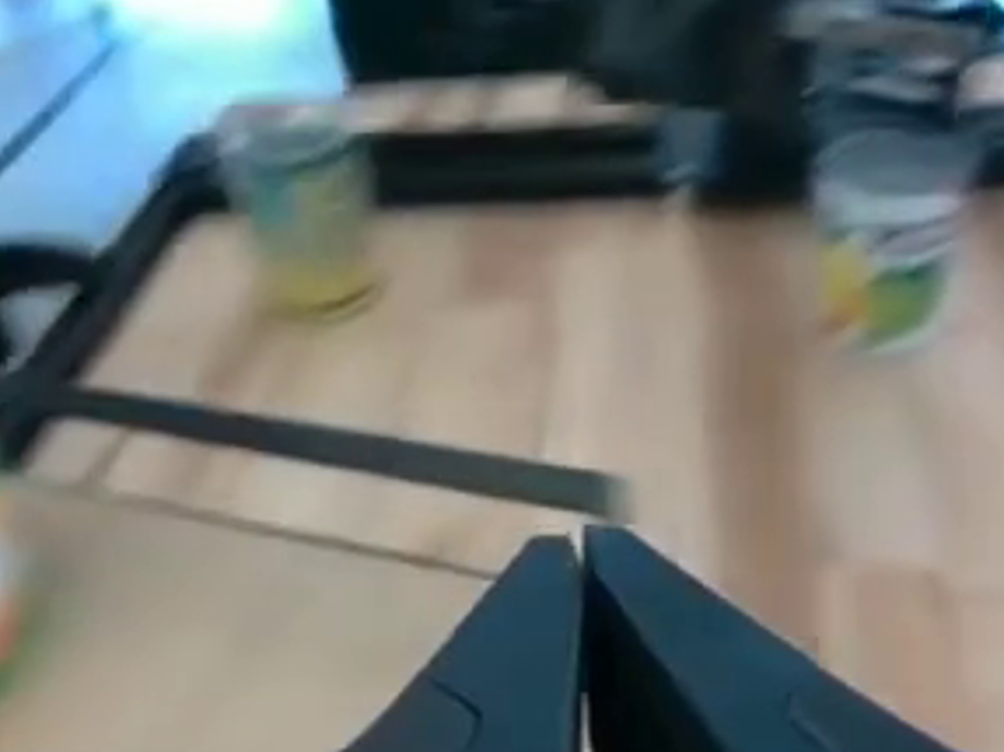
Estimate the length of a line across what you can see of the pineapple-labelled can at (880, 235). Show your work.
Actual size: about 6.2 cm
Endpoints: (817, 223), (958, 251)
Size in pixels = sqrt((958 - 817)^2 + (251 - 223)^2) = 144 px
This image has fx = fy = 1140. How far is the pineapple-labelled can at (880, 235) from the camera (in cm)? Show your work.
Distance from the camera = focal length * actual size / size in pixels = 1140 * 6.2 / 144 = 49.1 cm
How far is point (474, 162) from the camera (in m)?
0.696
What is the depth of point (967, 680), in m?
0.379
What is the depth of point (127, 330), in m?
0.615
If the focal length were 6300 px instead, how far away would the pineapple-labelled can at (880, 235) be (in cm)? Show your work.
Distance from the camera = focal length * actual size / size in pixels = 6300 * 6.2 / 144 = 271.2 cm
